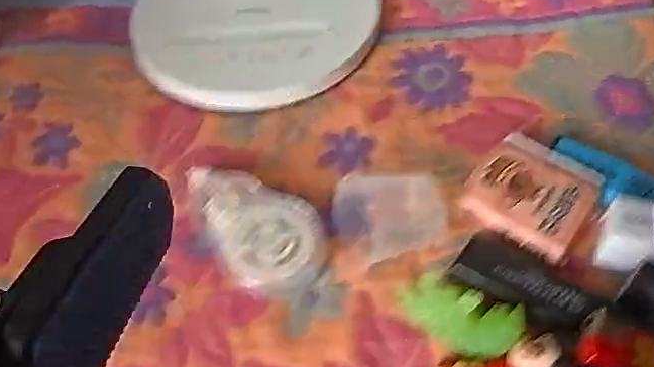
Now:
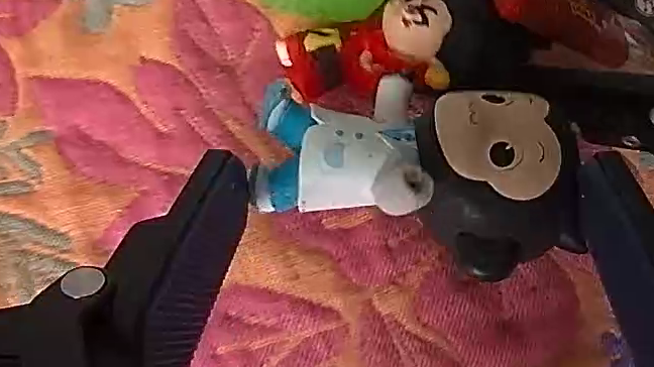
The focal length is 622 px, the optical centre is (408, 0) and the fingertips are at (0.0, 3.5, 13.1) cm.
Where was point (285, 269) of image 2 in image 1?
out of view
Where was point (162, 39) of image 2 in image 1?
[347, 348]
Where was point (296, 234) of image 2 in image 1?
out of view
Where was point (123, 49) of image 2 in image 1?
[317, 351]
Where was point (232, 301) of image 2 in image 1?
out of view
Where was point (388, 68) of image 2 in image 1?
out of view
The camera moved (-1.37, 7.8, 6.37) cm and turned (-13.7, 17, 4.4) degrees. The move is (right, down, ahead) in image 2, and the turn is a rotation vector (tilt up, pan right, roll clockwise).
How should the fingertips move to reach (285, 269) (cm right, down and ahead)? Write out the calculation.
Match in image 1: out of view, so can't triangulate
Depth ≈ 13.2 cm
Right of the camera ≈ -2.8 cm
Down from the camera ≈ 6.2 cm
From the fingertips = (right, down, depth) − fingertips = (-2.8, 6.2, 13.2) − (0.0, 3.5, 13.1) = (-2.8, 2.7, 0.1) cm
Between the fingers? no
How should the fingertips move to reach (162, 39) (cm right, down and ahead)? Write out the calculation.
Match in image 1: (347, 348)
Lens distortion: too large to triangulate
Depth ≈ 16.8 cm
Right of the camera ≈ -7.0 cm
Down from the camera ≈ 1.1 cm
From the fingertips = (right, down, depth) − fingertips = (-7.0, 1.1, 16.8) − (0.0, 3.5, 13.1) = (-7.0, -2.4, 3.7) cm
Between the fingers? no
